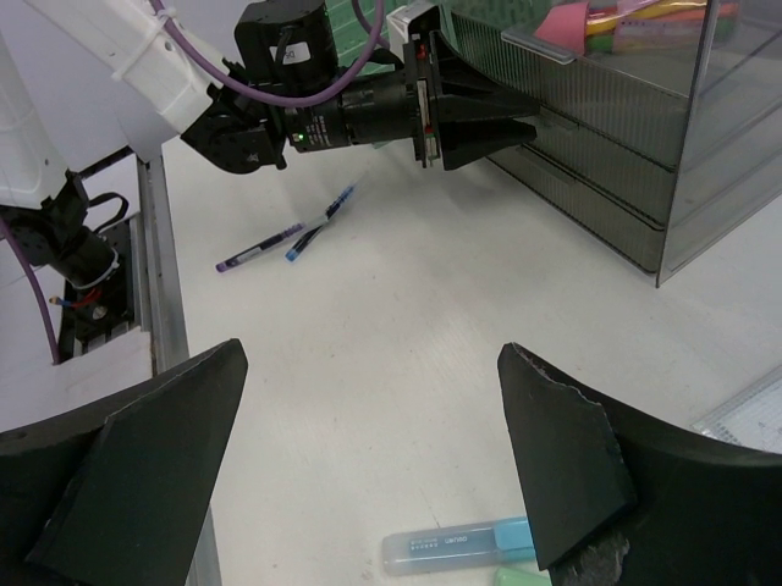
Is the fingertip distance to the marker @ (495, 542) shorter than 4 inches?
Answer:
no
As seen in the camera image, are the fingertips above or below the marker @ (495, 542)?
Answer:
above
